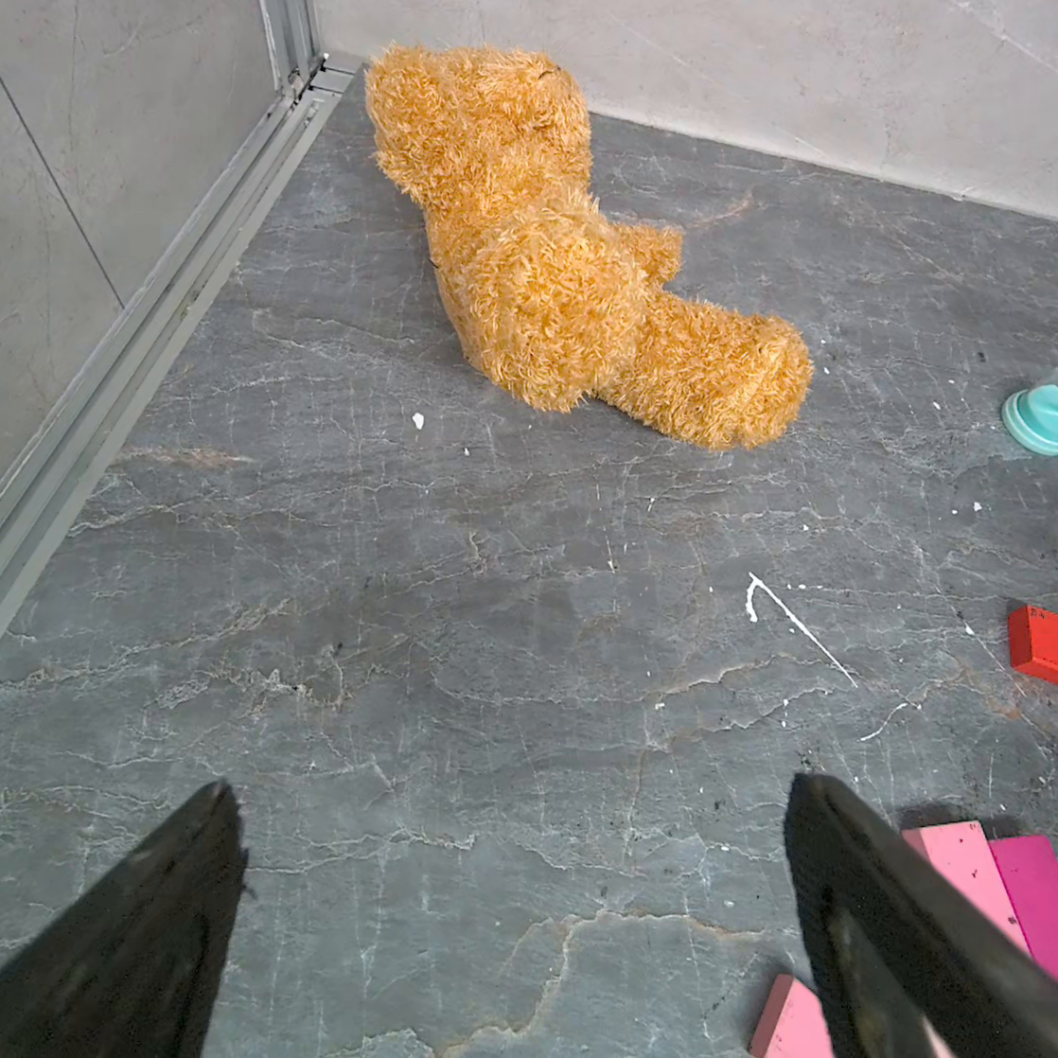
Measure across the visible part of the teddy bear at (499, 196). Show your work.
Real size ~ 23.8 cm
Endpoints: (378, 59), (723, 448)
Apparent size = sqrt((723 - 378)**2 + (448 - 59)**2) = 520 px
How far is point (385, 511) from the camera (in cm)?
33.2
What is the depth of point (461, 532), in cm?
33.0
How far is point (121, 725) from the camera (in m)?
0.271
